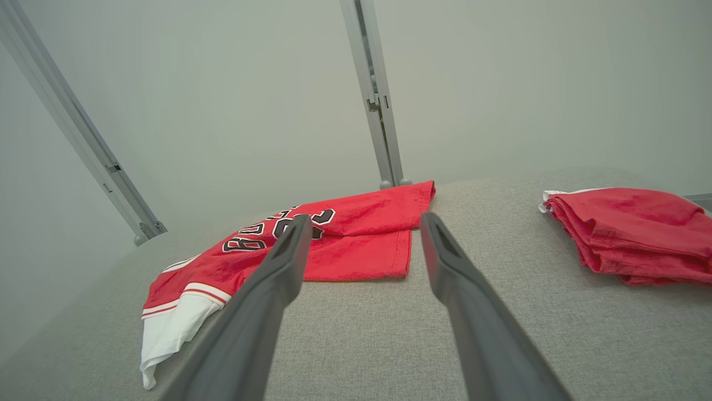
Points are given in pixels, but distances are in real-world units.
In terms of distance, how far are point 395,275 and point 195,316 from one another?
0.255m

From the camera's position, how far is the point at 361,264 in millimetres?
368

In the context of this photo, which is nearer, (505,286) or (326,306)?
(505,286)

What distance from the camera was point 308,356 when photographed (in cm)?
28.2

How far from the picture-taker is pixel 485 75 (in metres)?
0.709

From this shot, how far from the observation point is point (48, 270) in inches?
28.91

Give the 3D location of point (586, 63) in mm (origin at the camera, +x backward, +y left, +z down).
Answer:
(-652, -571, -336)

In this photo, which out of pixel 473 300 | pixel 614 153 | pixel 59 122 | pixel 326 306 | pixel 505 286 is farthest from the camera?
pixel 59 122

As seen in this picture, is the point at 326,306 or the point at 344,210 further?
the point at 344,210

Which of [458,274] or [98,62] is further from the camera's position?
[98,62]

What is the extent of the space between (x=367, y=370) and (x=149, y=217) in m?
1.213

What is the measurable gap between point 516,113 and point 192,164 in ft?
3.503

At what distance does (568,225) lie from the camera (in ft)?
1.005

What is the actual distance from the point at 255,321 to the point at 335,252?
1.086 feet

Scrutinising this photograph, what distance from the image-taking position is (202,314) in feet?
1.127

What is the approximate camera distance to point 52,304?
2.378 ft

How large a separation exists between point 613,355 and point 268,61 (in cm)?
90.1

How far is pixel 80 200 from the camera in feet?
2.787

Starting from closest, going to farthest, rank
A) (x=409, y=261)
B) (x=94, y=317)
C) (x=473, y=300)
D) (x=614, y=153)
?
(x=473, y=300) < (x=409, y=261) < (x=94, y=317) < (x=614, y=153)

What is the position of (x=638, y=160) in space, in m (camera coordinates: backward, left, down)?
(-0.737, -0.798, -0.108)

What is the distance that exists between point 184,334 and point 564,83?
94.3 centimetres

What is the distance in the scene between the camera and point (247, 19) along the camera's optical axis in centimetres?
73.4

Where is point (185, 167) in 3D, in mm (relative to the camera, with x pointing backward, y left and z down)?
(-999, 623, -117)
